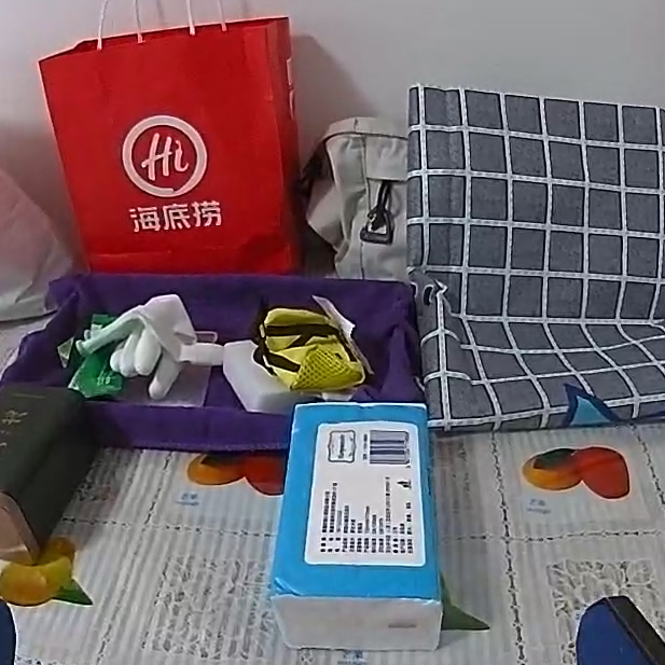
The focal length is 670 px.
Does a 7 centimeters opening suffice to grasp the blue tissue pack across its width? nope
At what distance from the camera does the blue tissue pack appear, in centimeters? 35.6
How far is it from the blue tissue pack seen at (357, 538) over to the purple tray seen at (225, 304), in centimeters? 35.6
